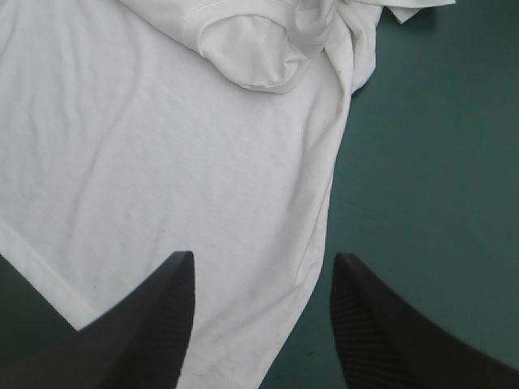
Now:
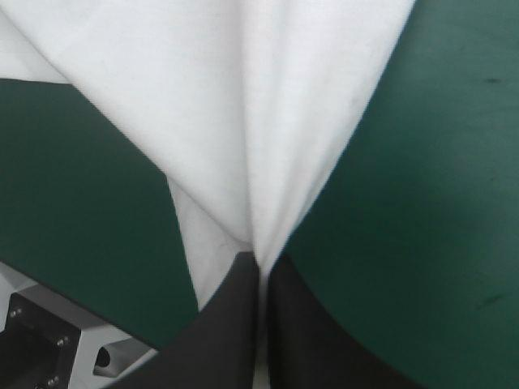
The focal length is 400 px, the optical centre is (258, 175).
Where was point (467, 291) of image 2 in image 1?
out of view
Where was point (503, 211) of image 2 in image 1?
out of view
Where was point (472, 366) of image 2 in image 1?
out of view
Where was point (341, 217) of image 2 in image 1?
out of view
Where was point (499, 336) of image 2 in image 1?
out of view
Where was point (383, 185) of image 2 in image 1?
out of view
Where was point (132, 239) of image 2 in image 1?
out of view
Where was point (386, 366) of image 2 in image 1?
on the gripper
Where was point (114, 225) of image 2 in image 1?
out of view
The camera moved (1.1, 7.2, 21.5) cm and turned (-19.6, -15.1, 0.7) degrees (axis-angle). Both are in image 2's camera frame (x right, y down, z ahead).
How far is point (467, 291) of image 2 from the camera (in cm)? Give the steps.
Same point in image 1: out of view, so can't triangulate
Depth ≈ 15.8 cm
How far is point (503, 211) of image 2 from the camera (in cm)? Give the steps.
Same point in image 1: out of view, so can't triangulate
Depth ≈ 15.0 cm
